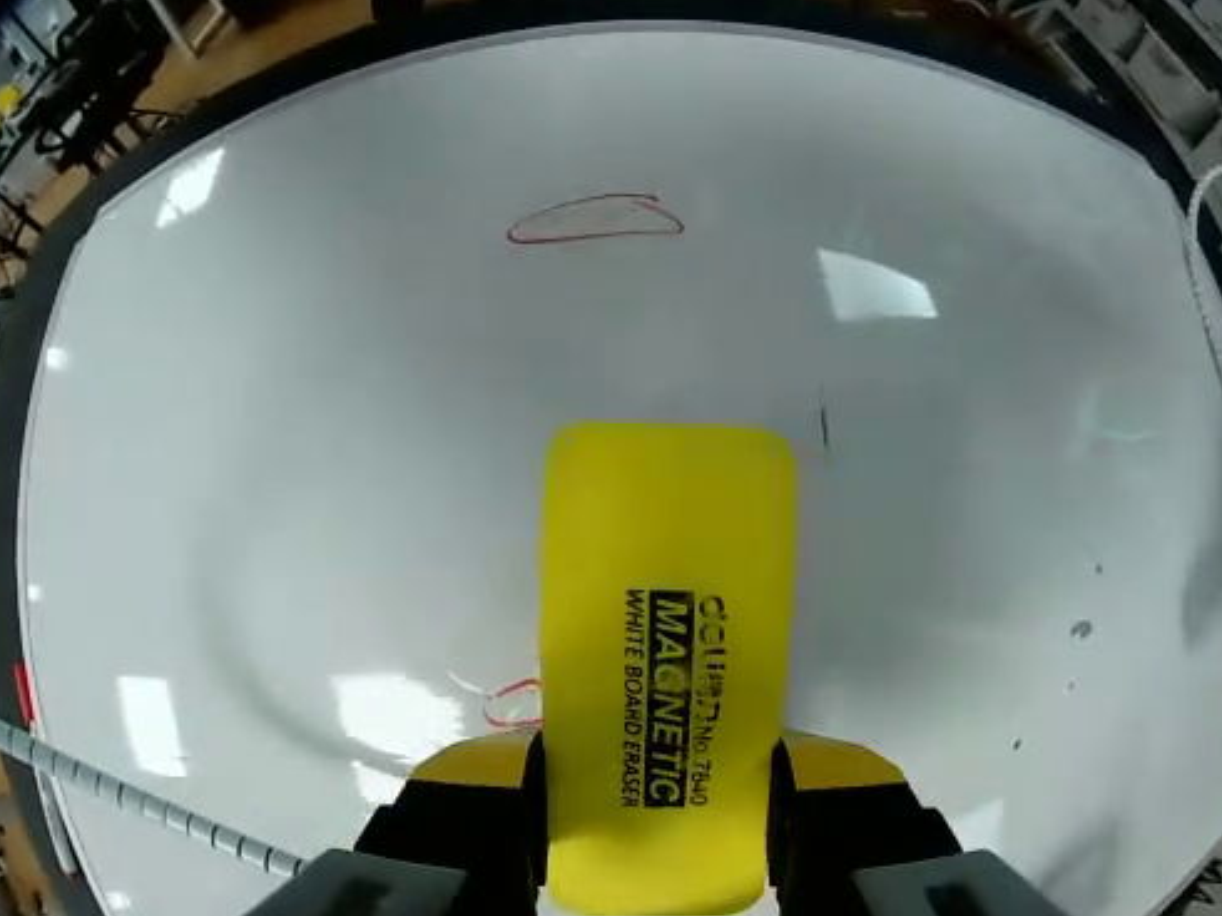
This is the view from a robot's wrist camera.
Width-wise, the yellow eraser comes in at 4.5 centimeters.
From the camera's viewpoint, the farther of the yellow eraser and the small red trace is the small red trace.
